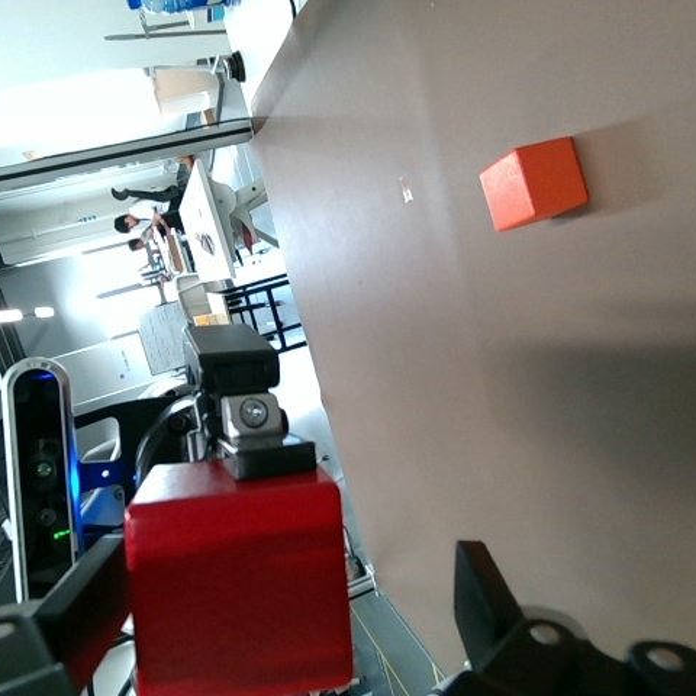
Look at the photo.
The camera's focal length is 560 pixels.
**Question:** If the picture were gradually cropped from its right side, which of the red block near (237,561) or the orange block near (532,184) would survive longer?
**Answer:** the red block

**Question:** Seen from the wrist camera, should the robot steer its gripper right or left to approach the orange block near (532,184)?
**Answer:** right

